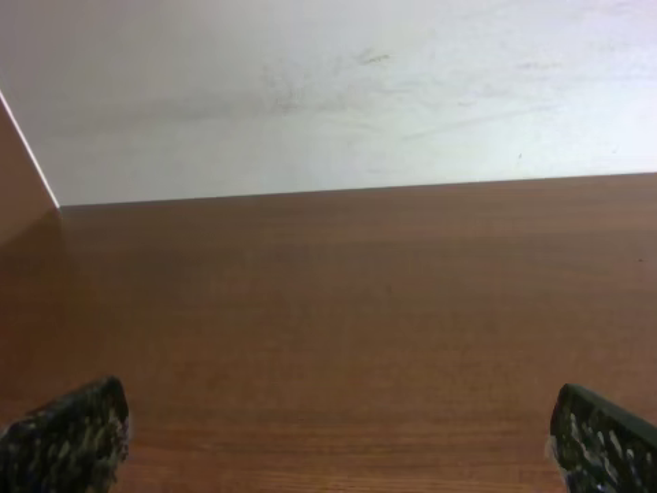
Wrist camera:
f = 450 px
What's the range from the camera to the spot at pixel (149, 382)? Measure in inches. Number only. 13.9
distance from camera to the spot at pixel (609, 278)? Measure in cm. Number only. 38.6
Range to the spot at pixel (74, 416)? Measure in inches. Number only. 3.1
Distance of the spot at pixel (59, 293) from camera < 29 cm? no
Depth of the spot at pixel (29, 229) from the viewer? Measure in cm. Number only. 65.4
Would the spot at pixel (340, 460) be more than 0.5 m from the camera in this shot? no
